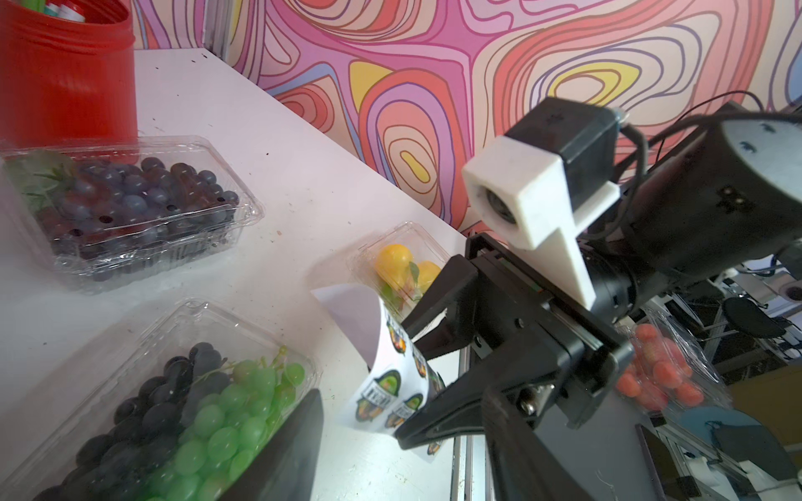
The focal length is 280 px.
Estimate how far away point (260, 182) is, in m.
0.442
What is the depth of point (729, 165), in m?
0.123
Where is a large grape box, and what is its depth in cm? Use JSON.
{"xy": [118, 211], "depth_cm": 23.6}
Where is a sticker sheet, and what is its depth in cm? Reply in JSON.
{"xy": [402, 383], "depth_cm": 11.1}
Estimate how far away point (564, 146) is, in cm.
9.7
